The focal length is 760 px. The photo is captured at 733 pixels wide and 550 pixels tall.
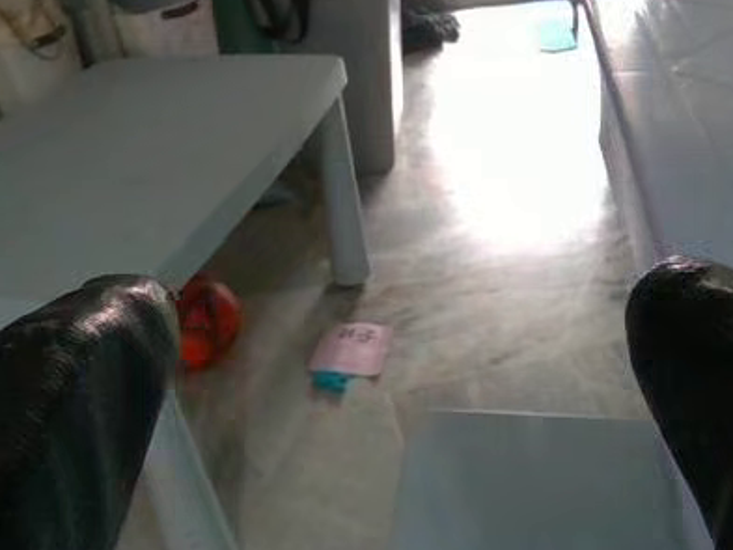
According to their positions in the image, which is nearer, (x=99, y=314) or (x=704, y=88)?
(x=99, y=314)

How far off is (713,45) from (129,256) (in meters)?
0.595

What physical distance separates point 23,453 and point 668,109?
33.5 centimetres

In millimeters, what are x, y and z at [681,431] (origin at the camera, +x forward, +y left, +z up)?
(90, -37, -18)

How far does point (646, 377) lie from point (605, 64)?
0.344m

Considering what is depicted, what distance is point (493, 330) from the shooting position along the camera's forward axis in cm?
127.8

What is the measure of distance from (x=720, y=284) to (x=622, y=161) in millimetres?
245

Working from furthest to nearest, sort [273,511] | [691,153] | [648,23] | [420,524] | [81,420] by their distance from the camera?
[273,511]
[420,524]
[648,23]
[691,153]
[81,420]

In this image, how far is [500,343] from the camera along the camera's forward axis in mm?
1249

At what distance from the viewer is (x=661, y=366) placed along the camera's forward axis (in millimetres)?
92

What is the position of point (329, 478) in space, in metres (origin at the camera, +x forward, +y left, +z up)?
(1.054, 0.051, -0.281)

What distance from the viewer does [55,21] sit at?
137.1 centimetres

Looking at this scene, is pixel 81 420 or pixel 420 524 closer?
pixel 81 420

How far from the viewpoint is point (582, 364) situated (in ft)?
3.926

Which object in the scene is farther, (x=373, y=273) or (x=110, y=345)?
(x=373, y=273)

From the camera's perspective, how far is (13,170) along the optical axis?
1008mm

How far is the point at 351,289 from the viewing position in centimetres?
140.3

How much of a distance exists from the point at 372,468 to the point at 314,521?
110 mm

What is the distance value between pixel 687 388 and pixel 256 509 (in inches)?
39.49

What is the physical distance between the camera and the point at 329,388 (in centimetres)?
119.7

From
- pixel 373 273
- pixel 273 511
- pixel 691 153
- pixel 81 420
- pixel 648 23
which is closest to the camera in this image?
pixel 81 420

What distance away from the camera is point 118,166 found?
38.42 inches

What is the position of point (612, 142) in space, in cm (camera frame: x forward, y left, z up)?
(33.9, -11.0, 5.9)
